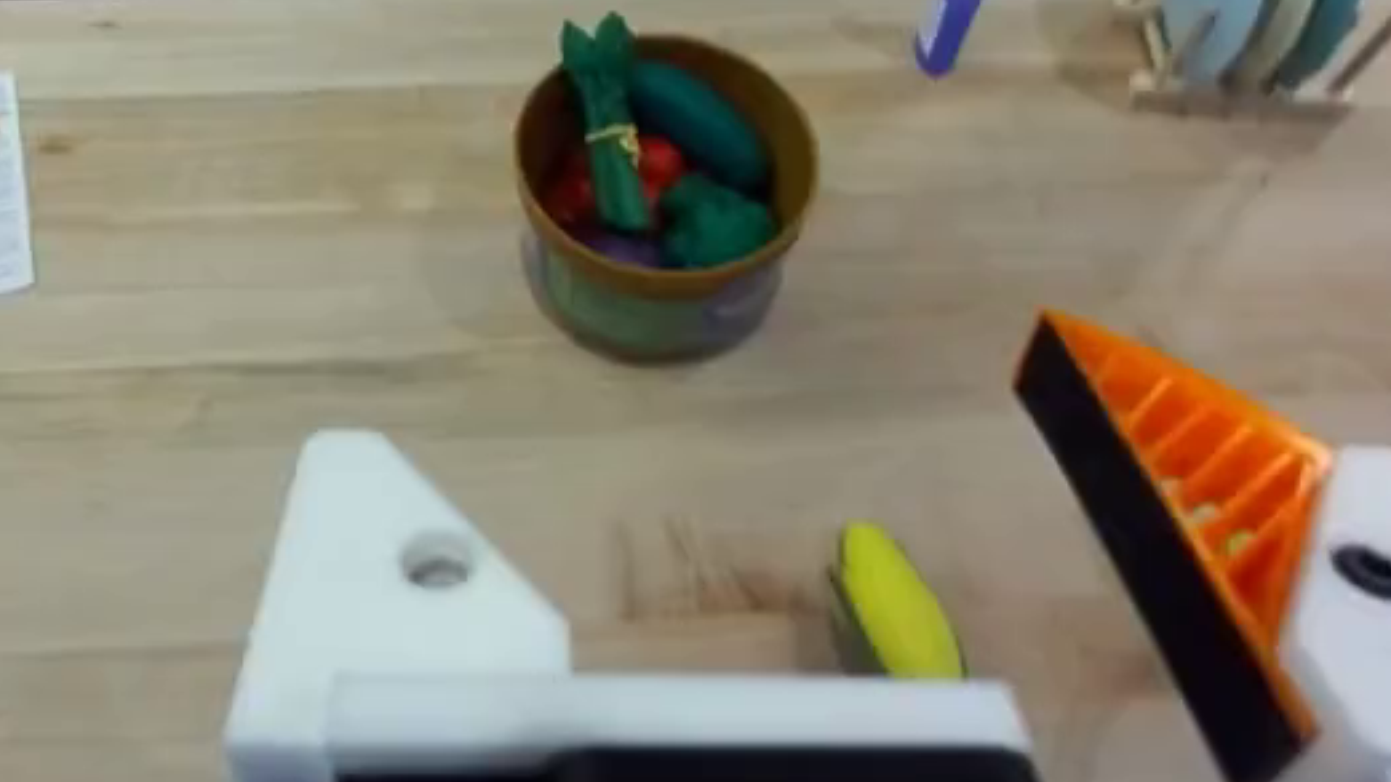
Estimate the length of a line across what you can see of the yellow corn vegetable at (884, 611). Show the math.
True span ≈ 3.8 cm
Opposite edges: (857, 628), (928, 586)
Span in the image = √((928 - 857)² + (628 - 586)²) = 82 px
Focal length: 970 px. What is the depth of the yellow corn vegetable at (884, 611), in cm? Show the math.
Distance = focal length × true span / span in the image = 970 × 3.8 / 82 = 45.0 cm
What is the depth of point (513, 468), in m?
0.50
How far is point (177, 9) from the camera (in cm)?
70.4
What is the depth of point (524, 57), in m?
0.67
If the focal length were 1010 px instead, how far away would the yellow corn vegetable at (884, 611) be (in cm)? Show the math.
Distance = focal length × true span / span in the image = 1010 × 3.8 / 82 = 46.8 cm
